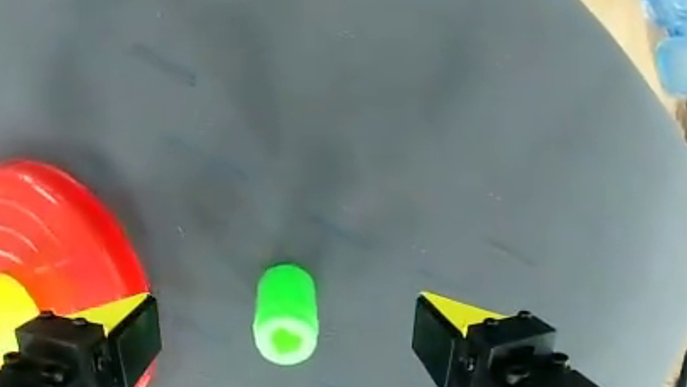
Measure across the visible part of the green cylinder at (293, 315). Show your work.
Actual size ~ 2.4 cm
Endpoints: (255, 315), (318, 315)
Size in the image = 318 - 255 = 63 px
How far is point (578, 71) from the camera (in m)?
0.173
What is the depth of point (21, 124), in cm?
16.5
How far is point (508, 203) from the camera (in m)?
0.175
